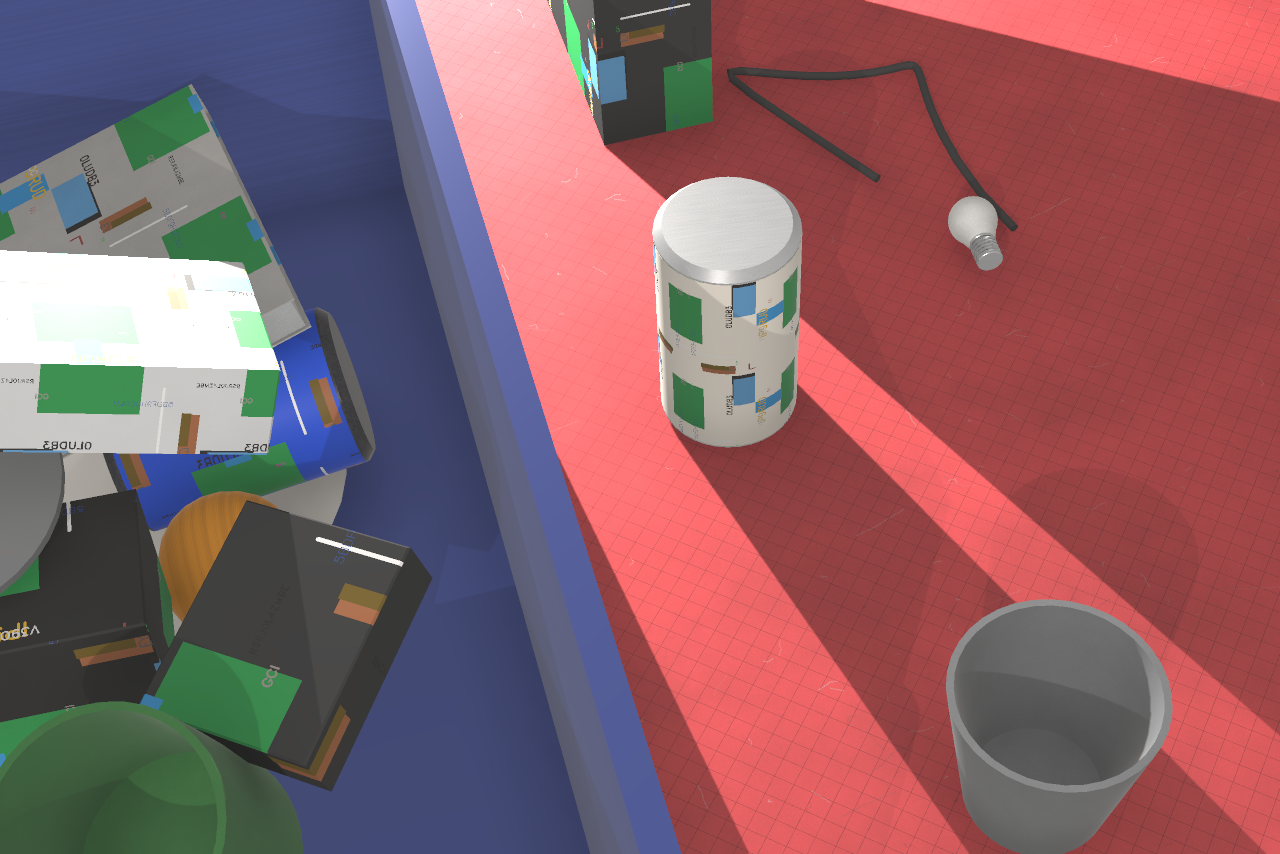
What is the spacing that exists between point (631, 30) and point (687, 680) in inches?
14.01

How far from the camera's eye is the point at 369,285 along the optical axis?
996mm

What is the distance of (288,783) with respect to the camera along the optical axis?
816 mm

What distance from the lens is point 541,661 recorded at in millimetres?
813

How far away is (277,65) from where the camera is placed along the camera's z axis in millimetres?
959

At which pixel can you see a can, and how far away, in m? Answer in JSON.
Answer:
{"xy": [728, 309], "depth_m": 0.842}

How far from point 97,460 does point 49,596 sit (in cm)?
21.6

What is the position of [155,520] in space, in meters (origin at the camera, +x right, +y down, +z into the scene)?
(-0.216, 0.042, 0.859)

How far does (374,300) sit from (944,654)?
347 mm

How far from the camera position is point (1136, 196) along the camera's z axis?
1.018 m

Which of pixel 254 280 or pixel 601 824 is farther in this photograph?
pixel 254 280

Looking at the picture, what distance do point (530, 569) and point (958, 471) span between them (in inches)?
10.15

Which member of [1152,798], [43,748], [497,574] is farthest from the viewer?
[497,574]

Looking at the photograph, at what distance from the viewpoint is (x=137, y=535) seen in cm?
73.8

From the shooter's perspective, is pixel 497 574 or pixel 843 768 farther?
pixel 497 574

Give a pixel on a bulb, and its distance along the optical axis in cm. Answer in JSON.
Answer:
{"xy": [977, 230], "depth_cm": 97.9}

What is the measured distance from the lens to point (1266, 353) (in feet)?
3.105

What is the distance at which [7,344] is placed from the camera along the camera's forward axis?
27.30 inches

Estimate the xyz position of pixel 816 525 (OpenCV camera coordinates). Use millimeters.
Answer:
(82, 46, 893)
